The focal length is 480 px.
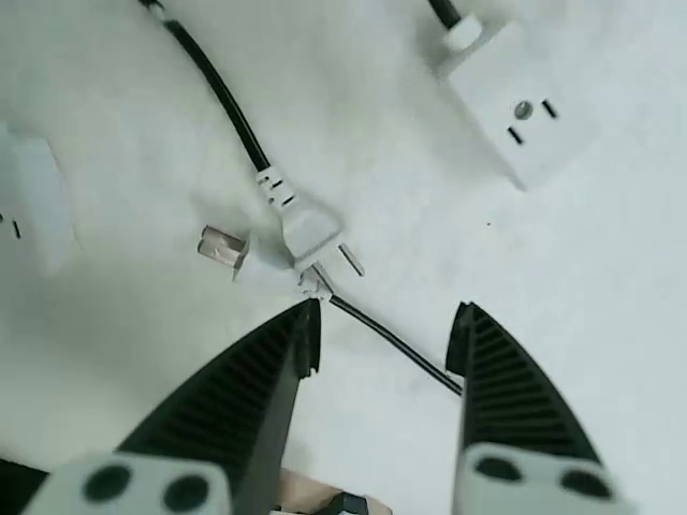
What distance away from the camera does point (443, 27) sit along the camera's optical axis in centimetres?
15.3

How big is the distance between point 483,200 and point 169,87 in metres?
0.115

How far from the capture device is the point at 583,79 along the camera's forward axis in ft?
0.517

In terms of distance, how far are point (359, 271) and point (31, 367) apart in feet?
0.489

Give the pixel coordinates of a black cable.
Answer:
(218,90)

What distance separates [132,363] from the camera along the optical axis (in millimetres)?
207

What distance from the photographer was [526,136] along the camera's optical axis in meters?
0.144

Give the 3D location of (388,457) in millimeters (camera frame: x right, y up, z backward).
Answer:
(16, -92, -225)

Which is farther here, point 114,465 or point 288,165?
point 288,165

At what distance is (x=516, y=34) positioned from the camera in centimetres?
13.6

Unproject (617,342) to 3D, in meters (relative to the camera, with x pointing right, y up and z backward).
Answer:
(0.106, -0.034, -0.196)

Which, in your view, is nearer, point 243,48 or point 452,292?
point 243,48

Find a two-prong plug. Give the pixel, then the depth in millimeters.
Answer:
(306, 231), 172 millimeters

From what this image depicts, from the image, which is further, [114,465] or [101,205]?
[101,205]

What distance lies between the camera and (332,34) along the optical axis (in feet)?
0.507

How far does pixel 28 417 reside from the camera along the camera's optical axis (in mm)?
222

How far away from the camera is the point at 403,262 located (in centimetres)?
18.5

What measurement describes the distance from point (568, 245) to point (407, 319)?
0.067 meters
